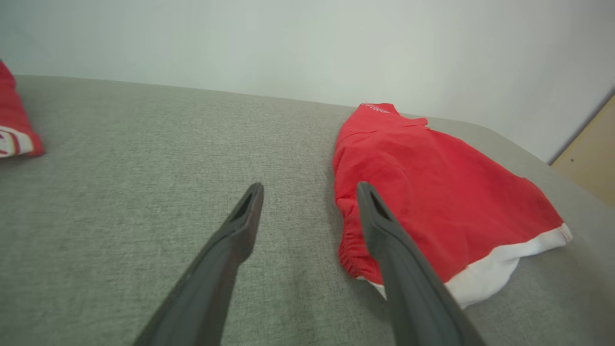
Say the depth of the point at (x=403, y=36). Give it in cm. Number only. 55.0
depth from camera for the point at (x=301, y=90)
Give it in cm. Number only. 56.0
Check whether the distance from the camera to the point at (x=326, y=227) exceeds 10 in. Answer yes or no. No
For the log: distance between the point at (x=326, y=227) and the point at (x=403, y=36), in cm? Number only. 55.5
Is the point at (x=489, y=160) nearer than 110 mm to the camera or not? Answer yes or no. No
